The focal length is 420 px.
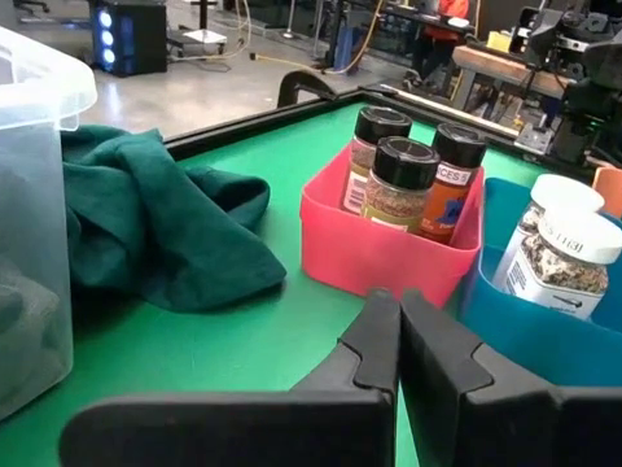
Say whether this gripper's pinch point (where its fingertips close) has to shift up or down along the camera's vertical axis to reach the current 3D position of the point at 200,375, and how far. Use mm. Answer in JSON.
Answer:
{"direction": "down", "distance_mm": 64}

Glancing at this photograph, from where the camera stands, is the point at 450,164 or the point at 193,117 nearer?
the point at 450,164

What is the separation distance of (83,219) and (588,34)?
63.5cm

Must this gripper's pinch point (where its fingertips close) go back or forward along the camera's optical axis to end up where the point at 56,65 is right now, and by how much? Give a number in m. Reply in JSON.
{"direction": "forward", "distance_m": 0.065}

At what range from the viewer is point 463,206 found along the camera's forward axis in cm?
36.2

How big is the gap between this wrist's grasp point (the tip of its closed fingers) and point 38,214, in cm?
15.0

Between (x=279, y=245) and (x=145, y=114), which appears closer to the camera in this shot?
(x=279, y=245)

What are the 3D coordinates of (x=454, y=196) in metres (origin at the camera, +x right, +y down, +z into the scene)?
(0.124, -0.032, 0.352)

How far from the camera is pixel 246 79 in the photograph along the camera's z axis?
310.8 centimetres

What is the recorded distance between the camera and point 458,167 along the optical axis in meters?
0.34

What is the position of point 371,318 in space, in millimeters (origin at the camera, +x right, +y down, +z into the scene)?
(12, 17, 84)

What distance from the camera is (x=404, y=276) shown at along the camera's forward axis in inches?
11.91

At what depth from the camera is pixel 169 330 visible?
281 mm

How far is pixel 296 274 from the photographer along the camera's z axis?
341mm

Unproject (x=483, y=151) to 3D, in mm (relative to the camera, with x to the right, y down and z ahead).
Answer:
(146, -69, 340)

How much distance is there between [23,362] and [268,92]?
2947 mm

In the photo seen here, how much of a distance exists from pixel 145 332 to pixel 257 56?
359.8cm

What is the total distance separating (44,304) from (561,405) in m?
0.21

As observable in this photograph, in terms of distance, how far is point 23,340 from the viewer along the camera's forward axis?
0.20 meters

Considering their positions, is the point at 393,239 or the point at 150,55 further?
the point at 150,55

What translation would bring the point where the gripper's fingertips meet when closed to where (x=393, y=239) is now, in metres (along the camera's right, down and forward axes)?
(0.036, -0.016, 0.181)

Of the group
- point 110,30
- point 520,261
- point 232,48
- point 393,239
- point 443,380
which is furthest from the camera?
point 232,48

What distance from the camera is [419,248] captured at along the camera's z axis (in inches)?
11.26

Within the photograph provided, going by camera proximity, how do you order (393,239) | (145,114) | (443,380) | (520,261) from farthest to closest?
(145,114)
(393,239)
(520,261)
(443,380)

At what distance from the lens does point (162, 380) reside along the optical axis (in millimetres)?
250

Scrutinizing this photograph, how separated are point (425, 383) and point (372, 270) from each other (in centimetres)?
23.9

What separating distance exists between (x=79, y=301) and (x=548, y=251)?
0.30 metres
